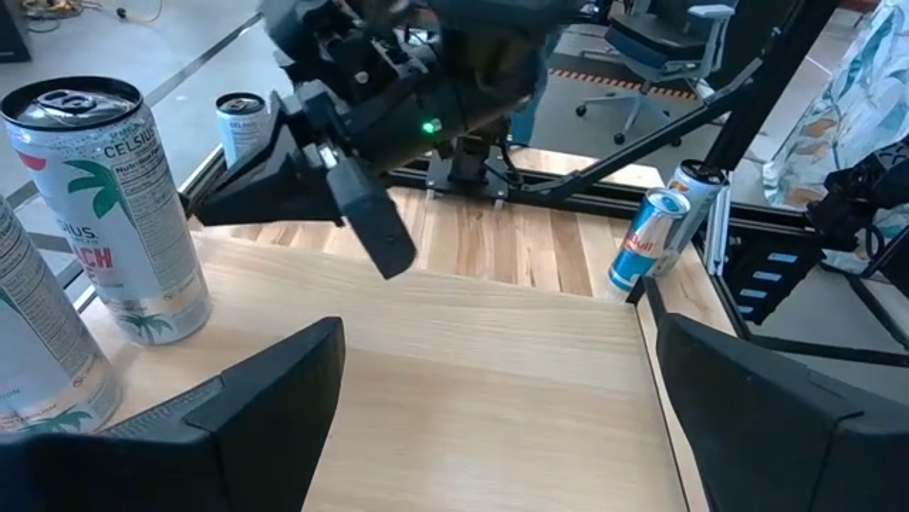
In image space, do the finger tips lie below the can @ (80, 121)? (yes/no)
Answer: Yes
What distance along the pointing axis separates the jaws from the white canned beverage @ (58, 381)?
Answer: Around 0.090 m
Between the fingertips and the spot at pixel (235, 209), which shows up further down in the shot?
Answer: The fingertips
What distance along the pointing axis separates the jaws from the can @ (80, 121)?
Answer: Around 0.121 m
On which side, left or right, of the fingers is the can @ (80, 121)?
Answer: Left
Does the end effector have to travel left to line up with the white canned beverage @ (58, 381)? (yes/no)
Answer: Yes
